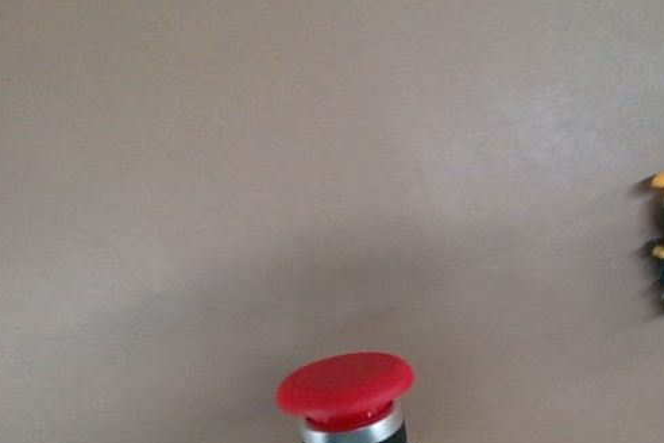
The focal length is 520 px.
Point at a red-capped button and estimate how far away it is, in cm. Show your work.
Position in the image: (344, 392)
Endpoints: (280, 409), (413, 375)
Size in pixels = sqrt((413 - 280)**2 + (409 - 375)**2) = 137 px
Physical size ~ 3.7 cm
Distance from the camera = focal length * physical size / size in pixels = 520 * 3.7 / 137 = 14.0 cm
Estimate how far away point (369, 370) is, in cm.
14.8
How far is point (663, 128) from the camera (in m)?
0.28
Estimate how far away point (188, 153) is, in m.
0.30
